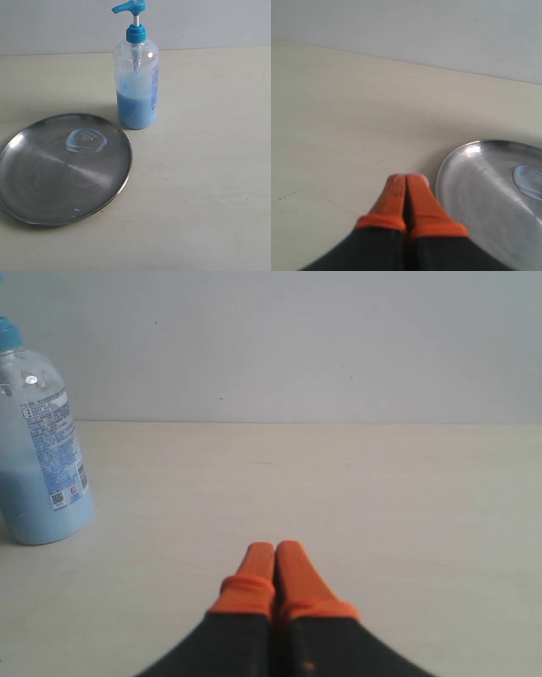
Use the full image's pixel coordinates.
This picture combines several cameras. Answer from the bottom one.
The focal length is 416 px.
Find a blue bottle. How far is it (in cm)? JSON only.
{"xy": [42, 458], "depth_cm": 39.6}
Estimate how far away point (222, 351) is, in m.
0.64
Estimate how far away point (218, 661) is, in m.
0.07
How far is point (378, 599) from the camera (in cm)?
36.6
